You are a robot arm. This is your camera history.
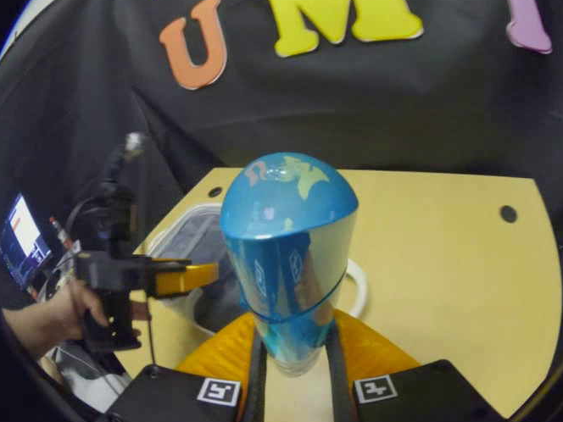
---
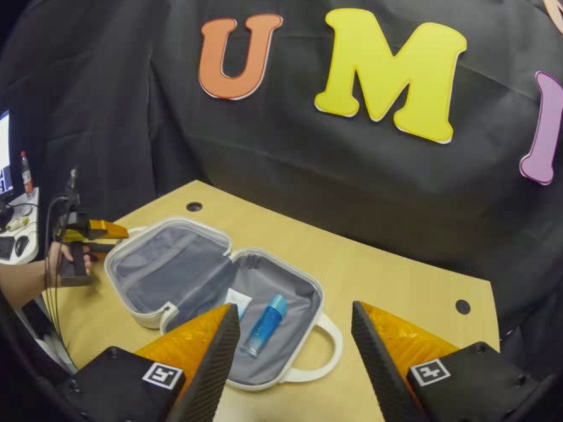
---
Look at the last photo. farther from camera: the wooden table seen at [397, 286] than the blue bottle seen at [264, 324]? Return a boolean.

true

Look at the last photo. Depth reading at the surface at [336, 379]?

0.374m

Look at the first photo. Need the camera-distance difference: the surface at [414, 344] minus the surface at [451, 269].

-0.073m

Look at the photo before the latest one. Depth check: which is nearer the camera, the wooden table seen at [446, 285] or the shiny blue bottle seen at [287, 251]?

the shiny blue bottle

